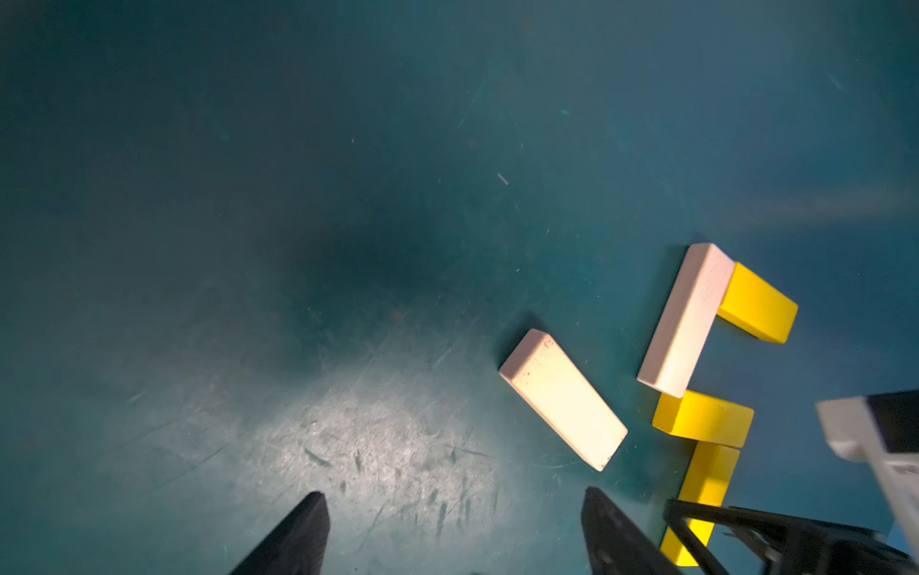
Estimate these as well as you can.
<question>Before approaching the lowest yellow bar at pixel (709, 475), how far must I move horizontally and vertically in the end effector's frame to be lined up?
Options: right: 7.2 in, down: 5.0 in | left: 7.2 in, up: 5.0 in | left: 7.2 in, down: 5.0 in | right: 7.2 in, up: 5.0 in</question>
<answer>right: 7.2 in, down: 5.0 in</answer>
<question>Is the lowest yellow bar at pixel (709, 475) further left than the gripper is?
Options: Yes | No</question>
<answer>No</answer>
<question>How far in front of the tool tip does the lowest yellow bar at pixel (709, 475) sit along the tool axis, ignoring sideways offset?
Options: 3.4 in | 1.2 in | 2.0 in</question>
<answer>3.4 in</answer>
